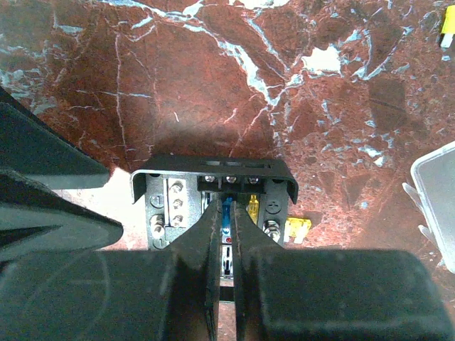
* **the yellow fuse @ column 297, row 227 left or right of hand:** Right
* **tool tip to the yellow fuse @ column 297, row 227 along axis:** 0.4 inches
